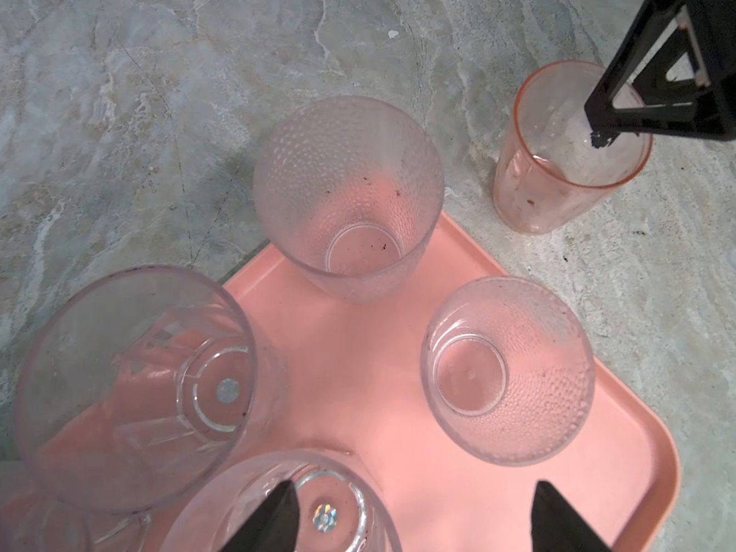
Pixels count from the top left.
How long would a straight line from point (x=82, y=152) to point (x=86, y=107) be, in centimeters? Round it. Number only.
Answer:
3
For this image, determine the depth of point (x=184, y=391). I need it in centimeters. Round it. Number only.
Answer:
23
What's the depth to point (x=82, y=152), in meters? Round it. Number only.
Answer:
0.28
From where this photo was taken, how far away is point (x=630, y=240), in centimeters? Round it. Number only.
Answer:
24
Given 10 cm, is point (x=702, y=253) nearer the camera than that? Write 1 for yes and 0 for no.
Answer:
0
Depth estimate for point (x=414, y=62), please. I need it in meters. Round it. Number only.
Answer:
0.29
